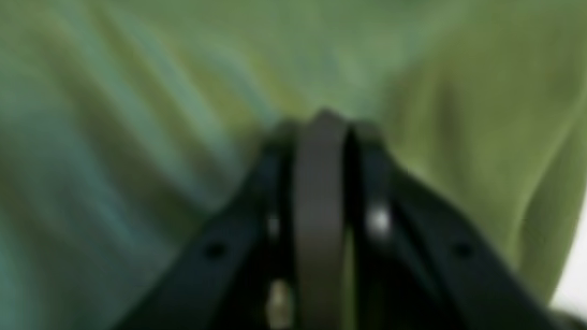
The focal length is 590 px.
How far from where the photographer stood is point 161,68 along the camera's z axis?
136mm

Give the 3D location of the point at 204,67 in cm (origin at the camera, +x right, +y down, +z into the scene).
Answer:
(-2.0, -2.2, 13.6)

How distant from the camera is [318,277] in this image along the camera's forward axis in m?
0.092

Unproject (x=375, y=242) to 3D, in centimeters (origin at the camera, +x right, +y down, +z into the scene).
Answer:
(1.3, 1.2, 8.9)

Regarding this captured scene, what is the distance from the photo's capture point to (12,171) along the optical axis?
0.492 feet

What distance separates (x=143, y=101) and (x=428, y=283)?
0.273 feet

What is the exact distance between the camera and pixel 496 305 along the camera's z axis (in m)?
0.069

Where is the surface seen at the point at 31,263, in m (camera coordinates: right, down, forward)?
(-0.064, 0.025, 0.150)

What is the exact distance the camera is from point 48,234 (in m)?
0.148

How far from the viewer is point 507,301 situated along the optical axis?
70 millimetres

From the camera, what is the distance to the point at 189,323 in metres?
0.070

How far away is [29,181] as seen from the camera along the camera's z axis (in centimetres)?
14.9

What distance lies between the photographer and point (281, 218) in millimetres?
95
